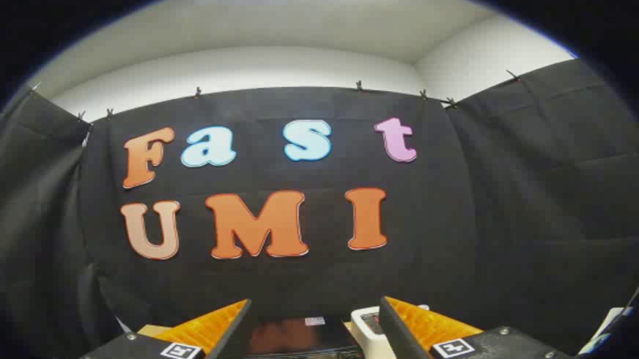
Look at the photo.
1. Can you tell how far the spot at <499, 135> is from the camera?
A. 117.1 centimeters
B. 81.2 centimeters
B
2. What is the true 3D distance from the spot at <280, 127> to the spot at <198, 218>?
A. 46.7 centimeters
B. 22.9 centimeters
A
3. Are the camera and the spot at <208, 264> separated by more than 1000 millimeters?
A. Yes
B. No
B
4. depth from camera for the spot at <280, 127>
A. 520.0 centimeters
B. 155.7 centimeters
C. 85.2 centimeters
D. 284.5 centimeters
C
